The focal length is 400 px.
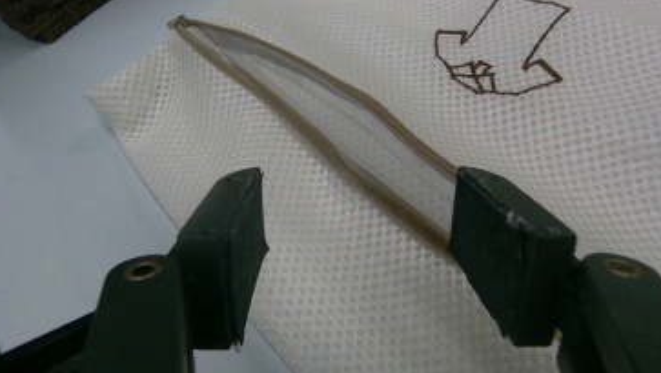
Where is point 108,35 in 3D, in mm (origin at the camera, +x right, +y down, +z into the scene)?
(-138, -94, 247)

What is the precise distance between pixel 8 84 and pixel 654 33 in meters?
0.35

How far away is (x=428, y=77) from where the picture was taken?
0.18 metres

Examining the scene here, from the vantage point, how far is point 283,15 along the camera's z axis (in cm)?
21.3

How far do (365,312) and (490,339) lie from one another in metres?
0.04

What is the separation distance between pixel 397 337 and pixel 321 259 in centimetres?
4.0

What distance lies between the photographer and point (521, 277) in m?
0.07

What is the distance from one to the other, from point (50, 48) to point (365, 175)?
0.23 meters

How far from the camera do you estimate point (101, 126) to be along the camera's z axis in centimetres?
21.4

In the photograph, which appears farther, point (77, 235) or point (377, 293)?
point (77, 235)

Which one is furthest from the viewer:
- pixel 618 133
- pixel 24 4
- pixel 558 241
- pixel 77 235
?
pixel 24 4

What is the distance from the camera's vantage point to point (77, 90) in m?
0.23

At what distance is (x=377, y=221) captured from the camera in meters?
0.16

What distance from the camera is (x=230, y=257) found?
0.07 m

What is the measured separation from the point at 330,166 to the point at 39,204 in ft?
0.48

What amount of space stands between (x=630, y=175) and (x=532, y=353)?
79 millimetres

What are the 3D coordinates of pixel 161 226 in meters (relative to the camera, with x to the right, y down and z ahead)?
(-0.076, 0.018, 0.179)

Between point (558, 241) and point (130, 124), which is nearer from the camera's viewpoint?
point (558, 241)

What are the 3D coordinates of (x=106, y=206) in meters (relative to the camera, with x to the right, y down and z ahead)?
(-0.106, 0.010, 0.189)

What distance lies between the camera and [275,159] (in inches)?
6.99

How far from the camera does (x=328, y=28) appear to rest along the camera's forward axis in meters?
0.20

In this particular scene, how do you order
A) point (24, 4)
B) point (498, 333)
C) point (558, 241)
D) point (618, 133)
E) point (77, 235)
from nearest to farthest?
point (558, 241)
point (498, 333)
point (618, 133)
point (77, 235)
point (24, 4)

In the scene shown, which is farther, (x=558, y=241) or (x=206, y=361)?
(x=206, y=361)
